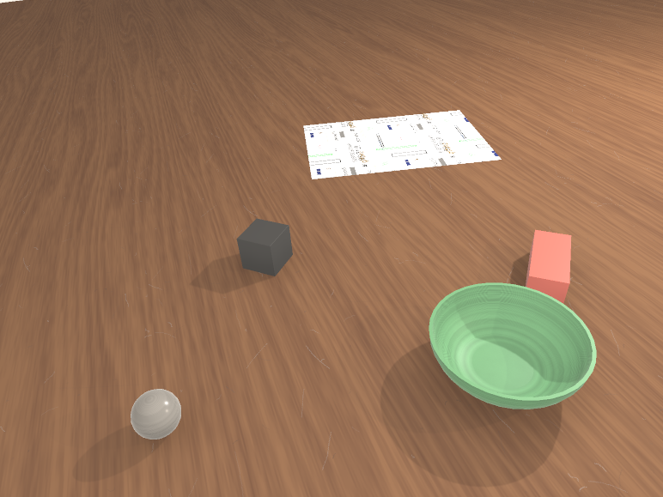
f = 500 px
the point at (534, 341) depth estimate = 46.5 cm
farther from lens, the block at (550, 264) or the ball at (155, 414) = the block
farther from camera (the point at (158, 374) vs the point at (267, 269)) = the point at (267, 269)
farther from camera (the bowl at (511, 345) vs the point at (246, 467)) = the bowl at (511, 345)
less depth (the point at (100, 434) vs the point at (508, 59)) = the point at (100, 434)
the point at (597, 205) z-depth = 65.5 cm
